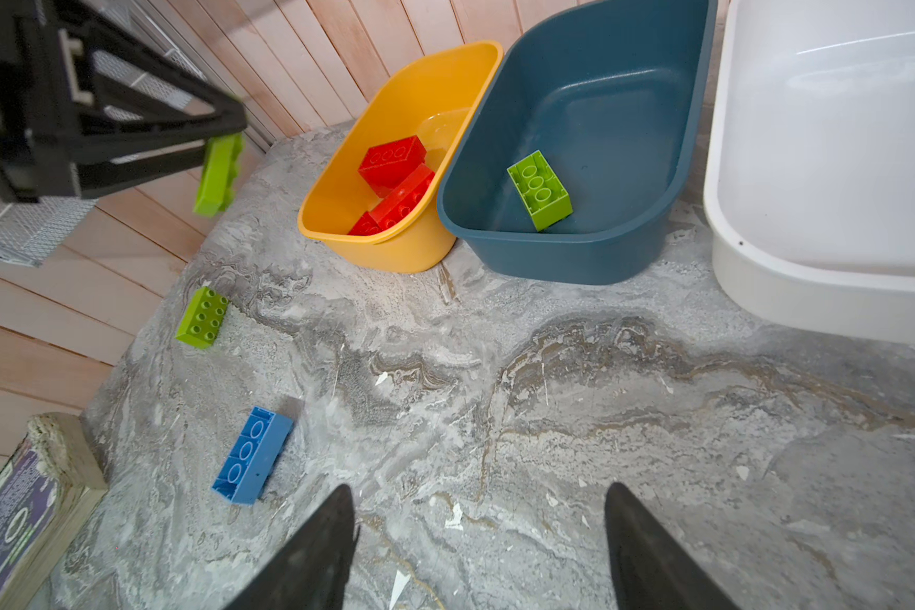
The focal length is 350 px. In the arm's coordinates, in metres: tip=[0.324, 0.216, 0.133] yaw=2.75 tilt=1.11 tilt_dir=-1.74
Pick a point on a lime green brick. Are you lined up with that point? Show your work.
Lime green brick: pixel (220, 169)
Going straight down, the gripper lands at: (578, 534)
Error right in the picture ≈ -0.150 m
Error up in the picture ≈ 0.165 m
Picture right, in the arm's axes = (cos(yaw), sin(yaw)) = (cos(2.75), sin(2.75)) = (-0.924, 0.382)
Picture up, in the arm's axes = (-sin(yaw), cos(yaw)) = (-0.382, -0.924)
Move = error right · picture right + error up · picture up = -0.150 · (-0.924, 0.382) + 0.165 · (-0.382, -0.924) = (0.076, -0.210) m
New position = tip + move = (0.324, 0.216) + (0.076, -0.210) = (0.400, 0.006) m
Length of the move = √(0.076² + (-0.210)²) = 0.223 m
Lined up (within 0.02 m)? 0.223 ≥ 0.02, so no
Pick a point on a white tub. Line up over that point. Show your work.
White tub: pixel (857, 173)
Going straight down, the gripper lands at: (578, 534)
Error right in the picture ≈ 0.198 m
Error up in the picture ≈ 0.174 m
Picture right, in the arm's axes = (cos(yaw), sin(yaw)) = (cos(2.75), sin(2.75)) = (-0.924, 0.382)
Picture up, in the arm's axes = (-sin(yaw), cos(yaw)) = (-0.382, -0.924)
Move = error right · picture right + error up · picture up = 0.198 · (-0.924, 0.382) + 0.174 · (-0.382, -0.924) = (-0.249, -0.085) m
New position = tip + move = (0.324, 0.216) + (-0.249, -0.085) = (0.075, 0.131) m
Length of the move = √((-0.249)² + (-0.085)²) = 0.263 m
Lined up to begin with (within 0.02 m)? 0.263 ≥ 0.02, so no
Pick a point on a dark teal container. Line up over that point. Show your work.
Dark teal container: pixel (598, 86)
Going straight down, the gripper lands at: (578, 534)
Error right in the picture ≈ 0.076 m
Error up in the picture ≈ 0.357 m
Picture right, in the arm's axes = (cos(yaw), sin(yaw)) = (cos(2.75), sin(2.75)) = (-0.924, 0.382)
Picture up, in the arm's axes = (-sin(yaw), cos(yaw)) = (-0.382, -0.924)
Move = error right · picture right + error up · picture up = 0.076 · (-0.924, 0.382) + 0.357 · (-0.382, -0.924) = (-0.207, -0.301) m
New position = tip + move = (0.324, 0.216) + (-0.207, -0.301) = (0.117, -0.085) m
Length of the move = √((-0.207)² + (-0.301)²) = 0.365 m
Lined up to begin with (within 0.02 m)? 0.365 ≥ 0.02, so no
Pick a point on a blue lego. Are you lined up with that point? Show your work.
Blue lego: pixel (255, 451)
Going straight down, the gripper lands at: (578, 534)
Error right in the picture ≈ -0.245 m
Error up in the picture ≈ 0.057 m
Picture right, in the arm's axes = (cos(yaw), sin(yaw)) = (cos(2.75), sin(2.75)) = (-0.924, 0.382)
Picture up, in the arm's axes = (-sin(yaw), cos(yaw)) = (-0.382, -0.924)
Move = error right · picture right + error up · picture up = -0.245 · (-0.924, 0.382) + 0.057 · (-0.382, -0.924) = (0.205, -0.146) m
New position = tip + move = (0.324, 0.216) + (0.205, -0.146) = (0.529, 0.070) m
Length of the move = √(0.205² + (-0.146)²) = 0.252 m
Lined up (within 0.02 m)? 0.252 ≥ 0.02, so no
